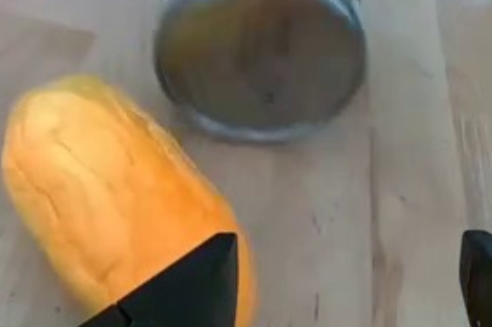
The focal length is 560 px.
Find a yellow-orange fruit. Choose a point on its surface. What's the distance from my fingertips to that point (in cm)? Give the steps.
Where the fingertips would meet: at (349, 251), depth ≈ 11.0 cm
Yellow-orange fruit: at (113, 210), depth ≈ 16.2 cm
Forward = object depth - fingertip depth = 16.2 - 11.0 = 5.2 cm
Right of the fingertips ≈ -6.3 cm
Down from the fingertips ≈ -0.3 cm
Distance = sqrt(forward^2 + right^2 + down^2) = sqrt(5.2^2 + (-6.3)^2 + (-0.3)^2) = 8.2 cm
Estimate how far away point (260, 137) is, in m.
0.25
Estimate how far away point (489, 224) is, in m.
0.26
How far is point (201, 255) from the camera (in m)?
0.09
